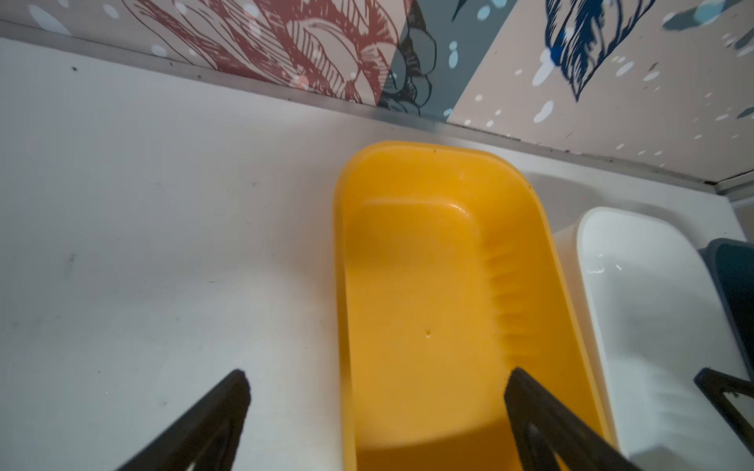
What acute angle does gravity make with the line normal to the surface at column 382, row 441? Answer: ~2°
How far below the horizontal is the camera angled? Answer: ~64°
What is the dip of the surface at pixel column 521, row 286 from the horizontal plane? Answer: ~84°
